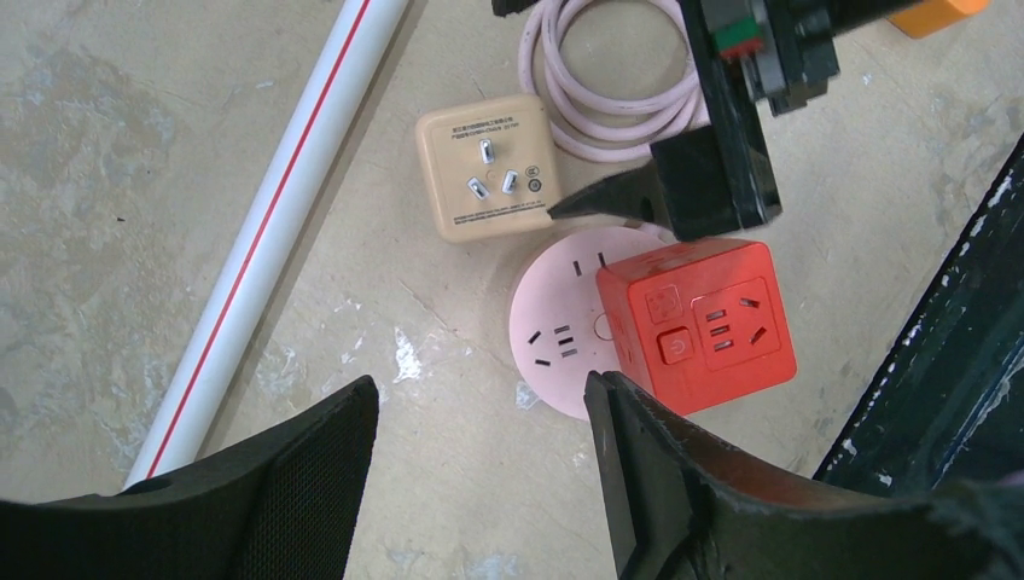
Query: distance camera the round pink socket
Give it in centimeters.
Result: 26.1 centimeters
Query: check: width of the beige square plug block < 2.3 centimeters?
Result: no
Query: Can you measure the red square socket adapter seen at <691, 296> to the beige square plug block seen at <484, 144> in centimeters?
Result: 10.3 centimeters
